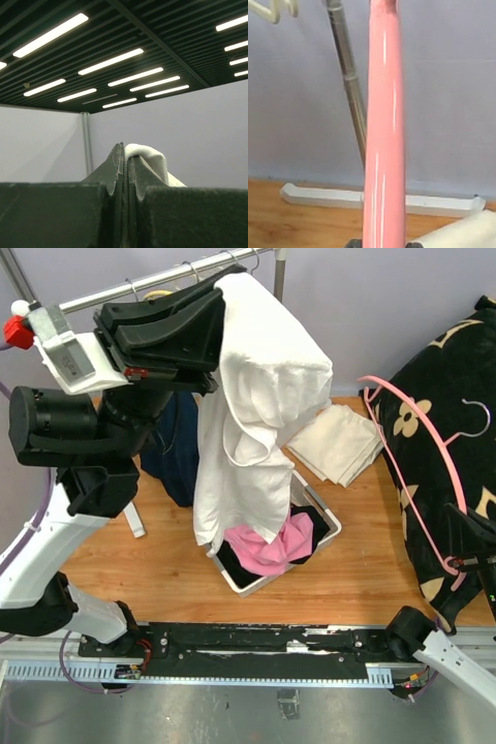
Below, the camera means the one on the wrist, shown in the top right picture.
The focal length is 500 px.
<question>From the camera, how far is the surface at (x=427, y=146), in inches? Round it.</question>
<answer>35 inches.</answer>
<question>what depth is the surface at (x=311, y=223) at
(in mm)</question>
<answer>851 millimetres.</answer>
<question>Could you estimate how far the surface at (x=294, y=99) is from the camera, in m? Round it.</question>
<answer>0.94 metres.</answer>
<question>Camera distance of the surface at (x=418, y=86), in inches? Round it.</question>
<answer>33 inches.</answer>
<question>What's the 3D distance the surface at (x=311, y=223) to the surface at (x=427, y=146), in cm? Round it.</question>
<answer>24 centimetres.</answer>
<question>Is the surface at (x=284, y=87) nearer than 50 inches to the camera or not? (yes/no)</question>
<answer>Yes.</answer>
